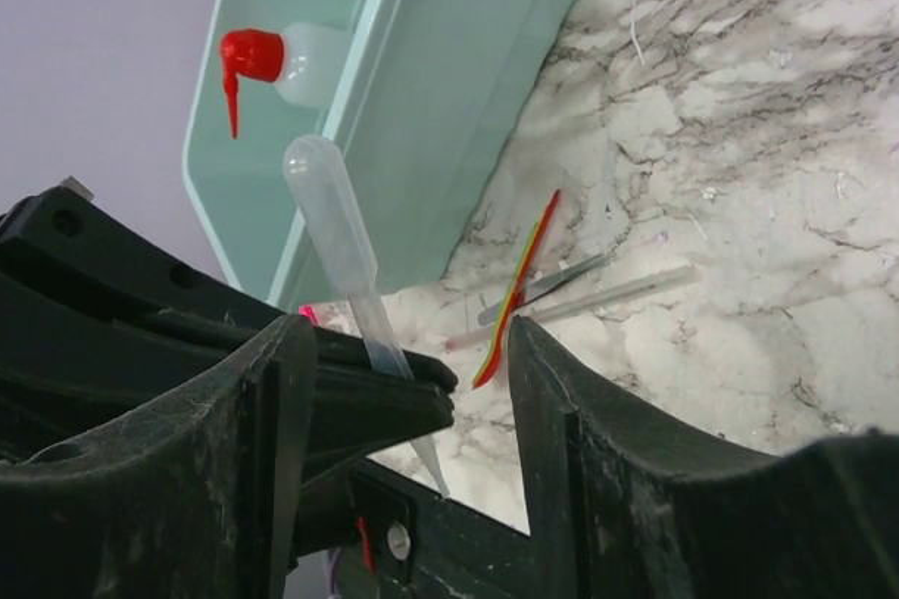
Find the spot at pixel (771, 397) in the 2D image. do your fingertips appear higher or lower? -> The fingertips are higher in the 2D image.
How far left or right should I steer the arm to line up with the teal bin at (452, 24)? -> It comes to 1.6 centimetres right.
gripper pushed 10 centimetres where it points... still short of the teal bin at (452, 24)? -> yes
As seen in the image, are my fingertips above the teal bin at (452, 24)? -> No.
